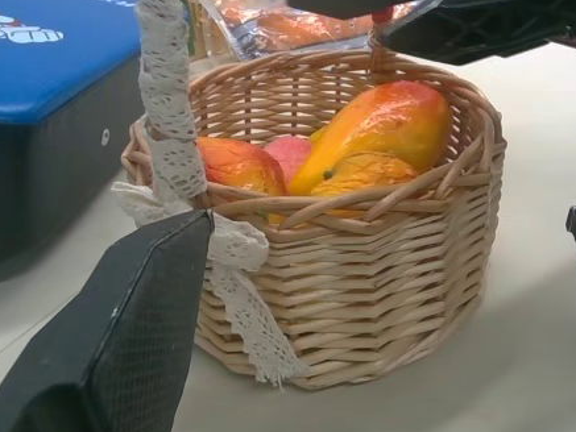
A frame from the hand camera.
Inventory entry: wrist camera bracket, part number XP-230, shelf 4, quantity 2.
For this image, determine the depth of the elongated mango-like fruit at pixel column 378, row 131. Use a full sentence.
The distance from the camera to the elongated mango-like fruit at pixel column 378, row 131 is 0.270 m.
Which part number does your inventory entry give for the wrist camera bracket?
XP-230
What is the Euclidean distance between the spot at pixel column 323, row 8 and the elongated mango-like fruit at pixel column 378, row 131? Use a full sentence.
The direct distance between the spot at pixel column 323, row 8 and the elongated mango-like fruit at pixel column 378, row 131 works out to 0.074 m.
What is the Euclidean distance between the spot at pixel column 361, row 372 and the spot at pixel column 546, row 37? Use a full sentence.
The spot at pixel column 546, row 37 lies at a distance from the spot at pixel column 361, row 372 of about 0.155 m.
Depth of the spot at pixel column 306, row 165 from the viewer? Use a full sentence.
The range from the camera to the spot at pixel column 306, row 165 is 0.281 m.
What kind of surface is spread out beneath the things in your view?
They are on a plain, pale, off-white surface.
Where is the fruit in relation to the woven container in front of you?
The fruit is inside the wicker basket.
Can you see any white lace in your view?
Yes, there is a white lace ribbon tied in view.
